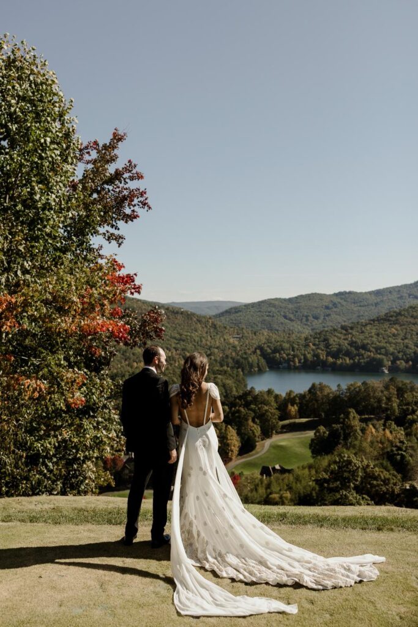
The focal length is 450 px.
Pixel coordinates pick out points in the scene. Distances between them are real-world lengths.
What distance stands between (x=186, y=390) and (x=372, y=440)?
189 ft

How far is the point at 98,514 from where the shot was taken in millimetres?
8742

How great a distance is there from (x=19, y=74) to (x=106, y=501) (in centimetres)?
985

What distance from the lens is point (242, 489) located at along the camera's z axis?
1854 inches

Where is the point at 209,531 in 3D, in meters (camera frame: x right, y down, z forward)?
(0.01, 2.59, 5.34)

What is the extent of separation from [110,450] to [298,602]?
33.7 ft

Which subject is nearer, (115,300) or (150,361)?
(150,361)

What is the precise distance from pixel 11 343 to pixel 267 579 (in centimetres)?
723

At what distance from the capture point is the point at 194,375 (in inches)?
209

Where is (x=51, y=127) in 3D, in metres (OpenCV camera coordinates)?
(-3.61, -4.27, 10.32)

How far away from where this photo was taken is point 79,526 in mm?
7633

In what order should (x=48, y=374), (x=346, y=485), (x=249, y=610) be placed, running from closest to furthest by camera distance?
(x=249, y=610), (x=48, y=374), (x=346, y=485)

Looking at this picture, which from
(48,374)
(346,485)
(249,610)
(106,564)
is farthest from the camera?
(346,485)

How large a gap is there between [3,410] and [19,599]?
564cm

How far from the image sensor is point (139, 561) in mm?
5176

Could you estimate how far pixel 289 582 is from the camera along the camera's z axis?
4539 millimetres

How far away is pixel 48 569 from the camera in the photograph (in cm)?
495

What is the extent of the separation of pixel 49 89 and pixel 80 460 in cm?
1035

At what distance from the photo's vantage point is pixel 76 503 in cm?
988

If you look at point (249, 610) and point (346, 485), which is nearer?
point (249, 610)

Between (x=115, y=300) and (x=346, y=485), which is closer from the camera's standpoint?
(x=115, y=300)

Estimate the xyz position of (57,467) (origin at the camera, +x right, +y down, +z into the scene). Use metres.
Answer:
(-4.55, 4.62, 13.48)

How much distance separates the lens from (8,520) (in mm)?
8469
